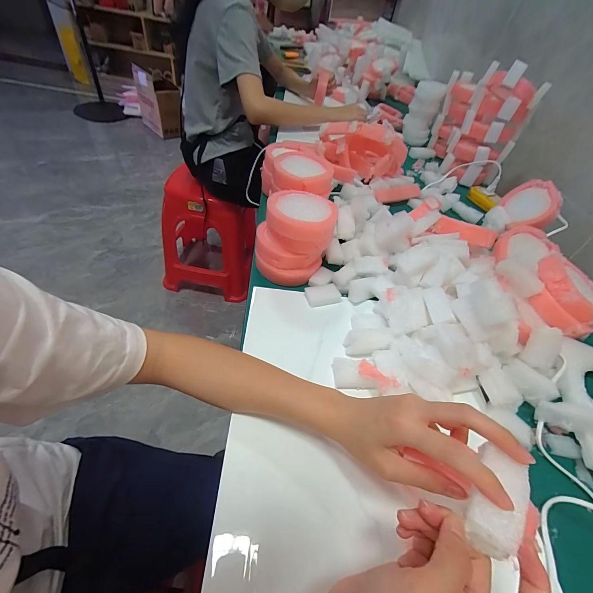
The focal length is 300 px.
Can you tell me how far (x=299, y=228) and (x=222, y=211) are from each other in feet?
2.659

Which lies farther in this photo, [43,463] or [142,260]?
[142,260]

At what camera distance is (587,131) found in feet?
2.443

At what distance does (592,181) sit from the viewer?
68.5 cm

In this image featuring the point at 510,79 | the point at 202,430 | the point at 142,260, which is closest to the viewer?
the point at 510,79

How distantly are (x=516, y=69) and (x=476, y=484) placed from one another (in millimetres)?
824

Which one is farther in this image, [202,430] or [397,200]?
[202,430]

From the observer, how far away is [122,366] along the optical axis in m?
0.282

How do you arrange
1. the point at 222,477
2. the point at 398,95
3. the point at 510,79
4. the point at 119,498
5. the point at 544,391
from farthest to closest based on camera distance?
the point at 398,95 → the point at 510,79 → the point at 119,498 → the point at 544,391 → the point at 222,477

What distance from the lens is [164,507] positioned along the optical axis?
42.1 centimetres

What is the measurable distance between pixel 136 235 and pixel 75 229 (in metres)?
0.299

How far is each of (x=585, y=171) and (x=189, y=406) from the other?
126.9 cm

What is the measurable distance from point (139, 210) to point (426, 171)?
1576 mm

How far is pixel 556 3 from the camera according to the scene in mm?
775

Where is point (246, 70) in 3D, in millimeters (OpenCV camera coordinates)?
(-124, -559, 749)

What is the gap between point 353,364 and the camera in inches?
13.80

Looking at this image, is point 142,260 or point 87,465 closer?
point 87,465

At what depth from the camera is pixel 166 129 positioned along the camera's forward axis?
231.6 centimetres

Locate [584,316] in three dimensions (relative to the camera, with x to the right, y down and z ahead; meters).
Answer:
(0.387, 0.026, 0.407)

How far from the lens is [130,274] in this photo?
4.607ft

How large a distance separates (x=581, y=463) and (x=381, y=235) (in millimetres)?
357

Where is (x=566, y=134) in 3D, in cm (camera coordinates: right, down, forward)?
(73.1, -43.9, 82.3)

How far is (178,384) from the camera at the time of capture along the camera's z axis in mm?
314
